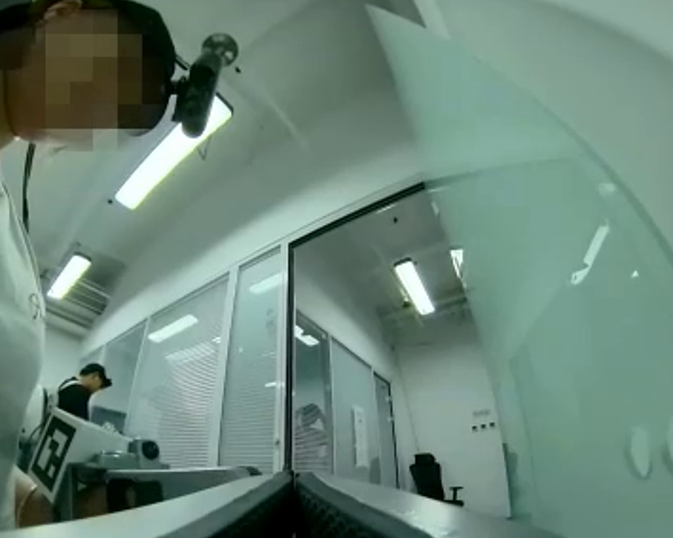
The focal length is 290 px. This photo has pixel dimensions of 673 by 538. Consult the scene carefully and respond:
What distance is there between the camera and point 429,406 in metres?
3.77

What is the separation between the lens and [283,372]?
47.83 inches

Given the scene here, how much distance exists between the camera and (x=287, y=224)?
1.80m

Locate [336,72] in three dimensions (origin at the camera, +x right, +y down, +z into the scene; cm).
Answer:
(4.0, -157.9, 216.9)

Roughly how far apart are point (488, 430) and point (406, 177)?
3.52m

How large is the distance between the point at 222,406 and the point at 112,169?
263.5 cm

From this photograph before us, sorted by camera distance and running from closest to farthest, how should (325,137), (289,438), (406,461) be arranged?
(289,438)
(325,137)
(406,461)

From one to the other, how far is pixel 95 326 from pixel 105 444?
446.4 centimetres

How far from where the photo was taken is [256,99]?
87.91 inches

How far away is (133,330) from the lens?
2342 mm

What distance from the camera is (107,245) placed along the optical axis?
3085 mm

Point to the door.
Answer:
(613, 315)

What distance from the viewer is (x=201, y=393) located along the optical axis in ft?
4.66

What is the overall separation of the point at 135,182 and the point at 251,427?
1.78 meters

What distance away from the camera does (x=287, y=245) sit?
168.9cm

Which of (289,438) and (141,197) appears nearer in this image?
(289,438)

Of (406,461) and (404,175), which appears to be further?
(406,461)

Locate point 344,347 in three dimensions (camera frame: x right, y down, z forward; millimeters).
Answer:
(95, 856, 3057)
